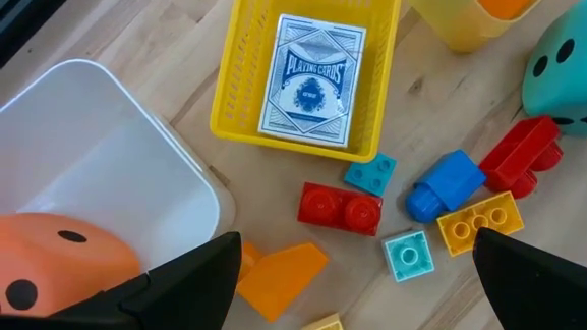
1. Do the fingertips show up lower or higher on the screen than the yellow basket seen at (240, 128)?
In the frame, the fingertips appear lower than the yellow basket seen at (240, 128).
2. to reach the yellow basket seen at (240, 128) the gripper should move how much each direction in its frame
0.074 meters to the left, 0.013 meters up and 0.141 meters forward to reach the yellow basket seen at (240, 128).
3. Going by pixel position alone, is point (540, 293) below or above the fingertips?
Point (540, 293) appears below the fingertips in the photo.
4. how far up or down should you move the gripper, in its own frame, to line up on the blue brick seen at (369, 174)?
The up/down offset of the blue brick seen at (369, 174) from the tool axis, in the gripper's own frame, is 0.024 meters down.
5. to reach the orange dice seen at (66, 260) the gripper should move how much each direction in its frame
0.168 meters to the left, 0.054 meters down and 0.073 meters forward to reach the orange dice seen at (66, 260).
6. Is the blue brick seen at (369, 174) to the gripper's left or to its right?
It's right for the blue brick seen at (369, 174).
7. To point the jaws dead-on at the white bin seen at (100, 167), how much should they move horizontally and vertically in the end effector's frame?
The alignment correction needed for the white bin seen at (100, 167) in the gripper's own frame is 0.197 meters to the left and 0.021 meters down.
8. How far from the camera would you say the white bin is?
Around 0.266 meters.
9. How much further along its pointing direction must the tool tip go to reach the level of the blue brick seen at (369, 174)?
0.149 meters or so.
